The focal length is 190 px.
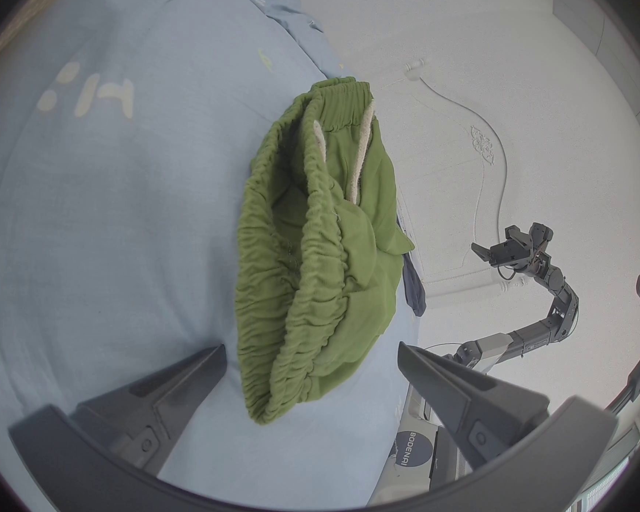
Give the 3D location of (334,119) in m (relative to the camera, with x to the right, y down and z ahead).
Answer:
(0.010, -0.092, 0.112)

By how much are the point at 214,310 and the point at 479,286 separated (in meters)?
1.080

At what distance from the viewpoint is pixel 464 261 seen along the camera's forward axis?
0.801 meters

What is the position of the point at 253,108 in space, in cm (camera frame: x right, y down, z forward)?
(-5.5, -12.4, 13.0)

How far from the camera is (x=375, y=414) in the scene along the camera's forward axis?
0.600 ft

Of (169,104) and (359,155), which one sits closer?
(169,104)

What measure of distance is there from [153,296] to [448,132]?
1240 millimetres

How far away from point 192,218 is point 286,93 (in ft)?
0.722

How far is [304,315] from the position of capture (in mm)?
68

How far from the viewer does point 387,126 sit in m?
0.958

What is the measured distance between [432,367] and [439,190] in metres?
1.030

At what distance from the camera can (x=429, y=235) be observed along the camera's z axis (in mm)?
888

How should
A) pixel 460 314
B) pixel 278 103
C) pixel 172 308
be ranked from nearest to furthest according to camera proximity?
pixel 172 308 → pixel 278 103 → pixel 460 314

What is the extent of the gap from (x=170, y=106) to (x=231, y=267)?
0.316ft

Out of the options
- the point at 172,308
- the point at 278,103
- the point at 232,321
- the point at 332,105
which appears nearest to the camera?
the point at 172,308

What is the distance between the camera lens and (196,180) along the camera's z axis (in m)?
0.080

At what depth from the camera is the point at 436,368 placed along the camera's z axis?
65mm

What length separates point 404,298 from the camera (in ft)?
1.590

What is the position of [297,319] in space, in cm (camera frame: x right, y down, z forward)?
(-0.8, 2.3, 6.7)

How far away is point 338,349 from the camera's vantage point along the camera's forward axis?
0.295 feet

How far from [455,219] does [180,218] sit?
1.054m

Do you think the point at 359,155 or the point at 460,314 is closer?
the point at 359,155

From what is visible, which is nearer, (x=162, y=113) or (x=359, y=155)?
(x=162, y=113)
